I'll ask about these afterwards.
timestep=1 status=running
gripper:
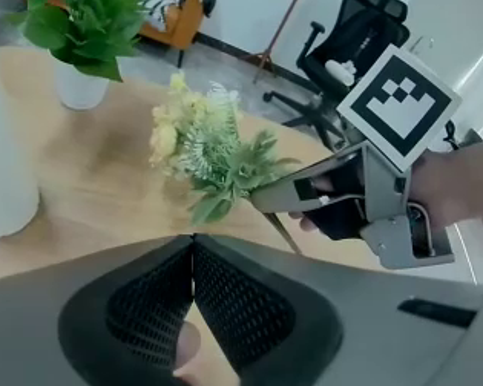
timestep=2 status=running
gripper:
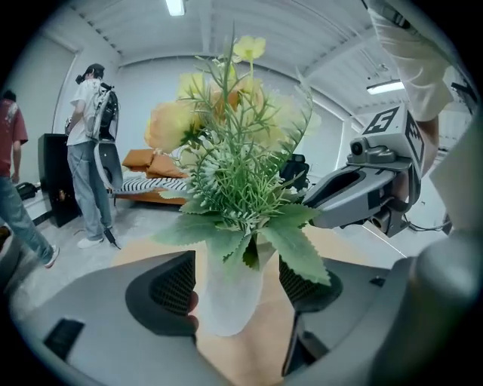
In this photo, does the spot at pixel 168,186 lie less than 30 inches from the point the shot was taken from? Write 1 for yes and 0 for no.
0

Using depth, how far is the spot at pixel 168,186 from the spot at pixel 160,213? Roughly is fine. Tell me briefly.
Approximately 15 inches.

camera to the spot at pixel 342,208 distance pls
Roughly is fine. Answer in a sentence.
It's 3 inches away.

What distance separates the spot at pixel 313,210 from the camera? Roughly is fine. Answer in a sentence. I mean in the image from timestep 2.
The depth is 4 inches.

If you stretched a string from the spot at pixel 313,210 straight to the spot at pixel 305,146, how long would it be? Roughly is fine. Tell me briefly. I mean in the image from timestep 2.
Looks like 104 inches.

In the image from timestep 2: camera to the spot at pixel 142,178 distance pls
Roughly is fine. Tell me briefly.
Close to 54 inches.

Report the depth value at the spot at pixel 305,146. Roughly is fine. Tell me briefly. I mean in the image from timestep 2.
About 84 inches from the camera.

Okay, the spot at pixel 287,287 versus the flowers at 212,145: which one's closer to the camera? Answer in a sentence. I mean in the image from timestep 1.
It looks like the spot at pixel 287,287 is nearer.

